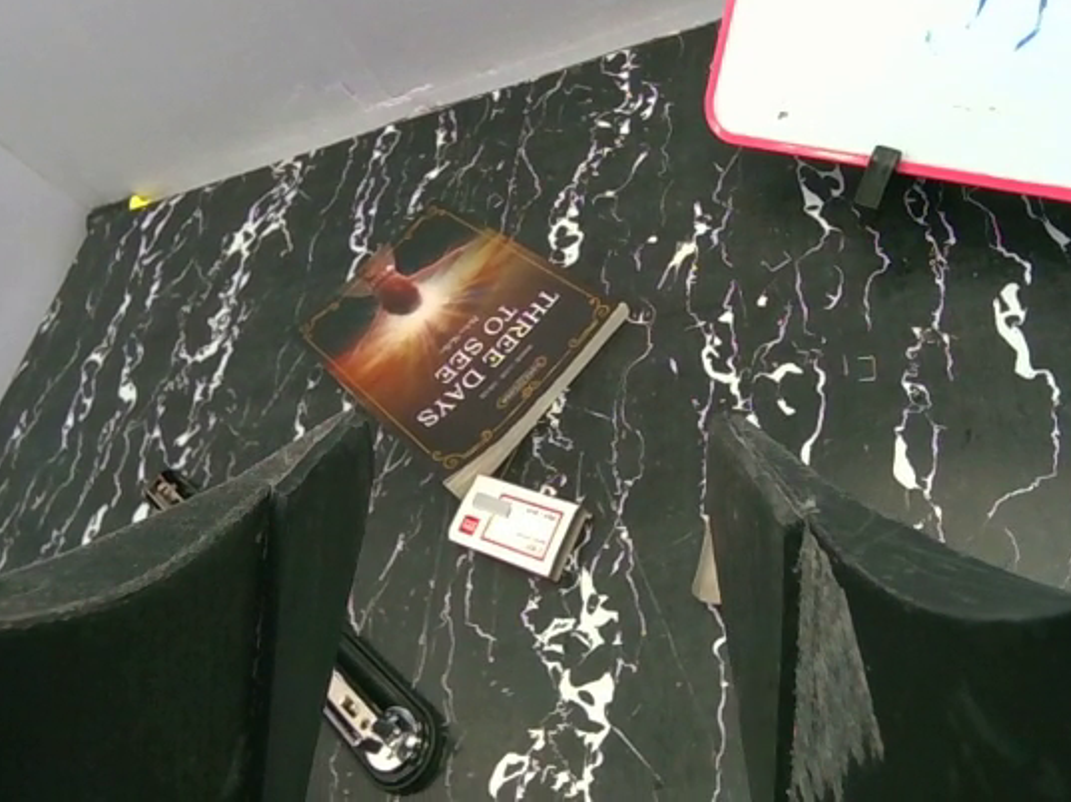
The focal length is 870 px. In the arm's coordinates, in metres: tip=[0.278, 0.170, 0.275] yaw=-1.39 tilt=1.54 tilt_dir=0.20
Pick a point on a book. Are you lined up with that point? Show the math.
Book: pixel (457, 332)
Spot straight below the gripper: (859, 746)
Error right in the picture ≈ -0.193 m
Error up in the picture ≈ 0.257 m
Picture right, in the arm's axes = (cos(yaw), sin(yaw)) = (cos(-1.39), sin(-1.39)) = (0.180, -0.984)
Picture up, in the arm's axes = (-sin(yaw), cos(yaw)) = (0.984, 0.180)
Move = error right * picture right + error up * picture up = -0.193 * (0.180, -0.984) + 0.257 * (0.984, 0.180) = (0.218, 0.236) m
New position = tip + move = (0.278, 0.170) + (0.218, 0.236) = (0.496, 0.406) m
Length of the move = sqrt(0.218^2 + 0.236^2) = 0.321 m
Lined up (within 0.02 m)? 0.321 >= 0.02, so no
